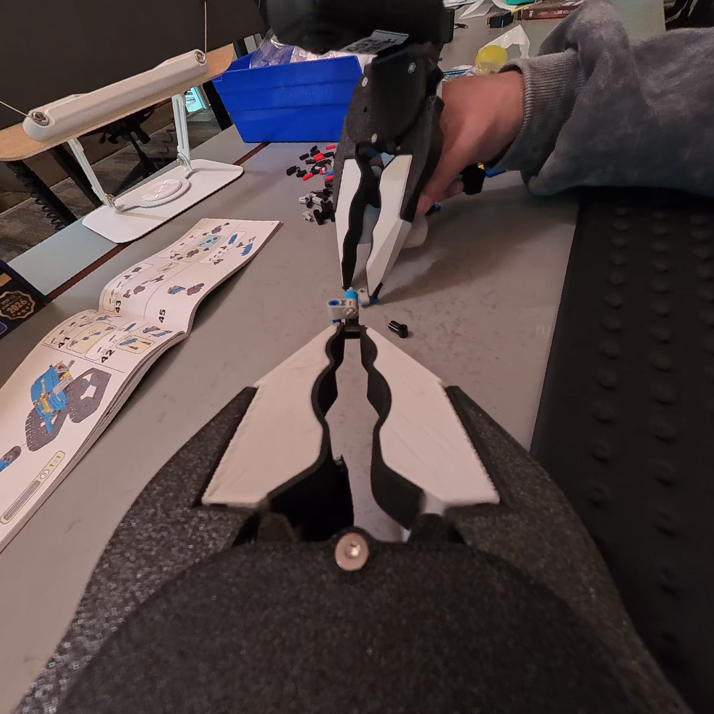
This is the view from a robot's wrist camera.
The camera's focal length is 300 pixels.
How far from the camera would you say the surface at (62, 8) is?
About 29.2 centimetres

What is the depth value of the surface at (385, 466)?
About 7.1 centimetres

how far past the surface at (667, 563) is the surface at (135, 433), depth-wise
About 10.2 centimetres

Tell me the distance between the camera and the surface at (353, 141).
About 23.6 centimetres

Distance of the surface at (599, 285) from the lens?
About 20.8 centimetres

